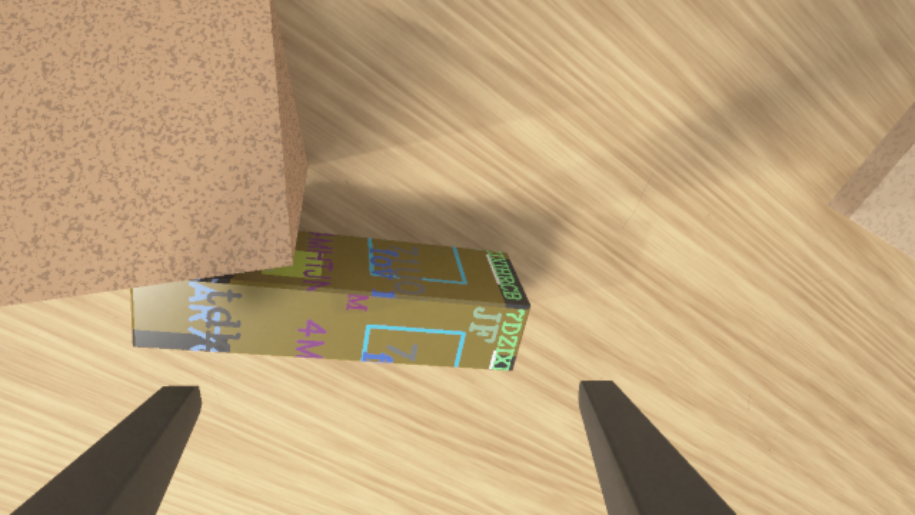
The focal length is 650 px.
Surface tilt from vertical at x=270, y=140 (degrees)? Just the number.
42

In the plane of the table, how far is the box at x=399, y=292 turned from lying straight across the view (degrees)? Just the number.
11

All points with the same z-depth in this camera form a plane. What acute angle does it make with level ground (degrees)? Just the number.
30

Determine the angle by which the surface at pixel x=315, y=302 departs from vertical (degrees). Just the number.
90

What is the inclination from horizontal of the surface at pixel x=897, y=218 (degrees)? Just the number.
0

